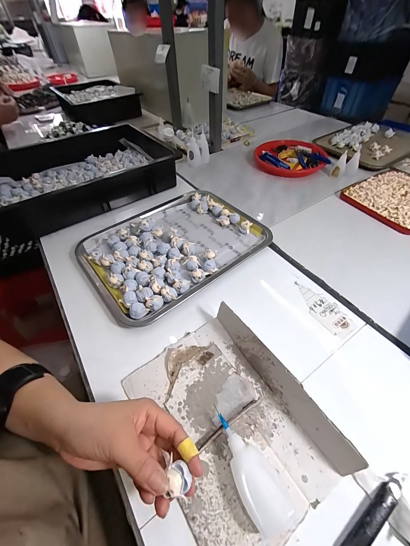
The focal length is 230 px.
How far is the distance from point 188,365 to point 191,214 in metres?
0.350

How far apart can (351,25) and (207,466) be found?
215.9 centimetres

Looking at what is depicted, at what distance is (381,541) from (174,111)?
1182 mm

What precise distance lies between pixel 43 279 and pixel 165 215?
0.638 metres

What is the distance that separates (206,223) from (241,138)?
1.585 feet

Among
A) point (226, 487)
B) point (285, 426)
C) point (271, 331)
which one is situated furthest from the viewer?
point (271, 331)

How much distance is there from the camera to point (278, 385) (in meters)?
0.284

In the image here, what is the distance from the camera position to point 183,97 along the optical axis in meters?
0.864

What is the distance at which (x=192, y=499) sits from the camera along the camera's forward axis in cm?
23.6

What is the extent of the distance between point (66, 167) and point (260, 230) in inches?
24.44

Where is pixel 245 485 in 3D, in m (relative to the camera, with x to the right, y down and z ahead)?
(0.039, 0.207, 0.225)

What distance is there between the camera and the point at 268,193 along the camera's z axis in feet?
1.887

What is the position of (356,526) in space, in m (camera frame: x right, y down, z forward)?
(0.144, 0.241, 0.221)

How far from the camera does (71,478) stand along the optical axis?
266 mm

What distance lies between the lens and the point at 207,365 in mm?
316

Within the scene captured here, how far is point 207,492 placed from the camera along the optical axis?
23.9 cm

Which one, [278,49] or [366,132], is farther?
[278,49]

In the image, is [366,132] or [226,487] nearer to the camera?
[226,487]

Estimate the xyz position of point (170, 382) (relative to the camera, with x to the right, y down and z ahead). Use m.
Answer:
(-0.045, 0.144, 0.304)

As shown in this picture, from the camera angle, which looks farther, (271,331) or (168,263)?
(168,263)

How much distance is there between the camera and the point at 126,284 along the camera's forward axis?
0.388 metres

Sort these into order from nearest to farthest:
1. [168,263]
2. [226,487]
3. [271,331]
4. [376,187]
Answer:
[226,487]
[271,331]
[168,263]
[376,187]

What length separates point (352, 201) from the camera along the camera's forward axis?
0.558 metres
